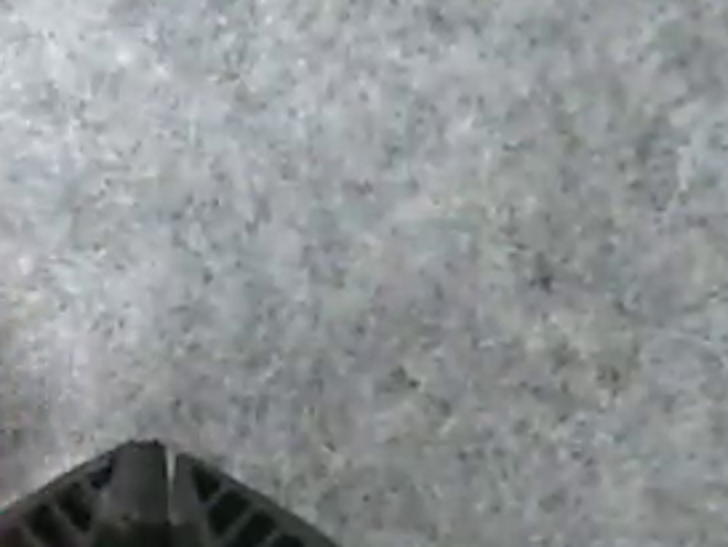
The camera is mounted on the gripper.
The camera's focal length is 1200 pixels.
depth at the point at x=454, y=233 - 13.9 centimetres
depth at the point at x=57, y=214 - 13.7 centimetres
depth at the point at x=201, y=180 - 13.8 centimetres
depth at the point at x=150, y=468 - 12.6 centimetres
